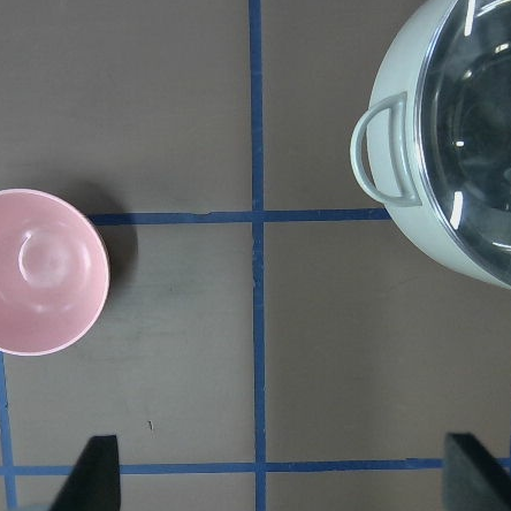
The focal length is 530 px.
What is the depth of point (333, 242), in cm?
47.1
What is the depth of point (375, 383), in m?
0.491
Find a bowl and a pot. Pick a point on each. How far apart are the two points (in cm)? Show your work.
Bowl: pixel (24, 272), depth ≈ 46.9 cm
Pot: pixel (480, 124), depth ≈ 40.5 cm
Gap in the image plane ≈ 39.0 cm
Depth gap = 46.9 − 40.5 = 6.4 cm
Distance = √(gap in the image plane² + depth gap²) = √(39.0² + 6.4²) = 39.5 cm
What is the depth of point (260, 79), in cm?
45.1
